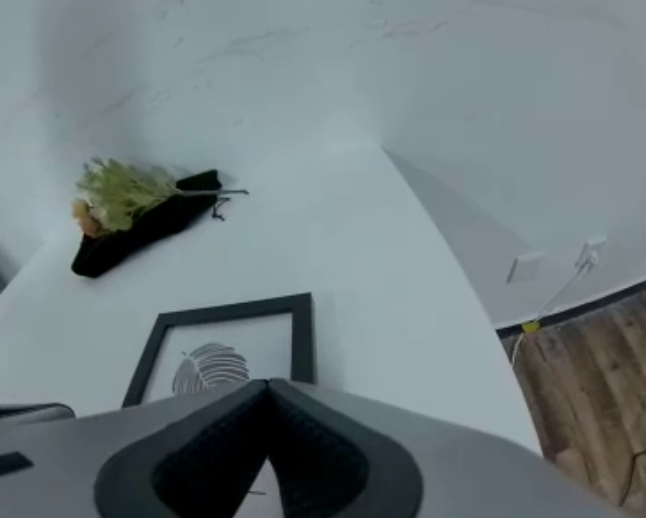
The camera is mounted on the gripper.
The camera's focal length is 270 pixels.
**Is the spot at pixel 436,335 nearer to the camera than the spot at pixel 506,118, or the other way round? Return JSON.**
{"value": "spot at pixel 436,335"}

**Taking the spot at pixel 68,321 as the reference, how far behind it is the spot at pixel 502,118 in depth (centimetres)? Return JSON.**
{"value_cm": 14.8}

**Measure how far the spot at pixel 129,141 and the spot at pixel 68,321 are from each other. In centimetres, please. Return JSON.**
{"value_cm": 34.1}

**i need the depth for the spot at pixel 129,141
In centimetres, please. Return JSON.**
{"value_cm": 39.6}

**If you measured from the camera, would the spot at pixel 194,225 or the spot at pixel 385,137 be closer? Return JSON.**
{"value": "spot at pixel 194,225"}

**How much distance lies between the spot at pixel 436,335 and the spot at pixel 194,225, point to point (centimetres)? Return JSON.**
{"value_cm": 35.7}

